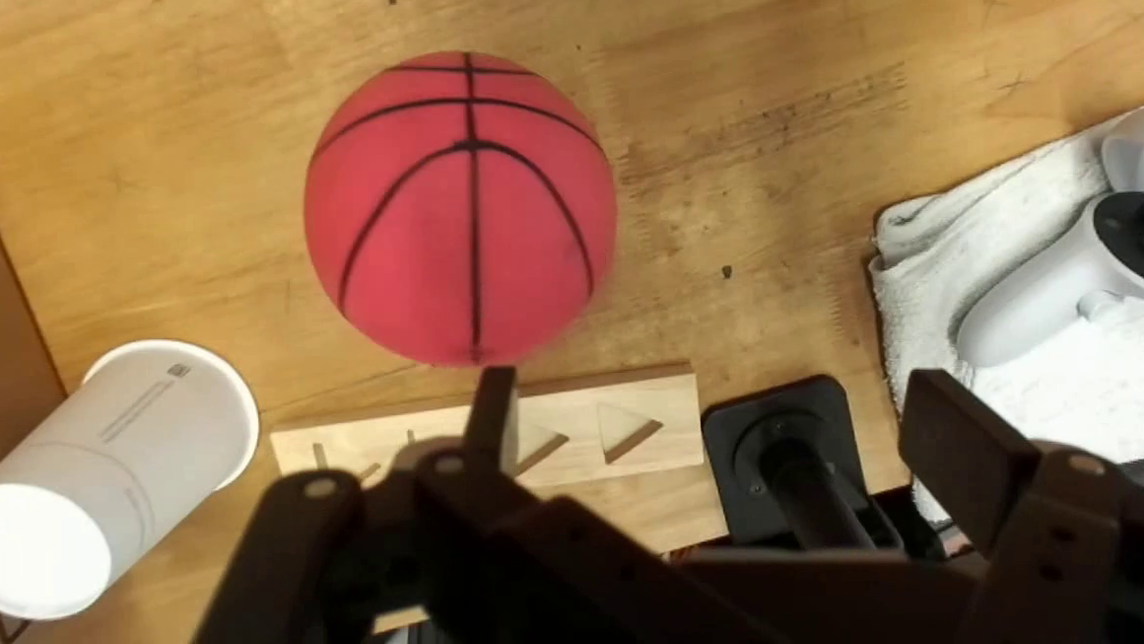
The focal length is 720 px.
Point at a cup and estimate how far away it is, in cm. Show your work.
Pixel: (121, 456)
Opposite edges: (41, 422), (160, 540)
Size in the image = √((160 - 41)² + (540 - 422)²) = 168 px
True size ≈ 6.8 cm
Depth = focal length · true size / size in the image = 720 · 6.8 / 168 = 29.1 cm
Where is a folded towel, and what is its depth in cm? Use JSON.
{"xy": [1077, 406], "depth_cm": 38.1}
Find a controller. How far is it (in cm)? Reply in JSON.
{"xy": [1047, 315], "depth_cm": 34.0}
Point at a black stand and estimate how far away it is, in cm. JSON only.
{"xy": [801, 467], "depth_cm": 35.9}
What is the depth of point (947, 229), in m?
0.349
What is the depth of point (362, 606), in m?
0.113
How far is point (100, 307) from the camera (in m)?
0.345
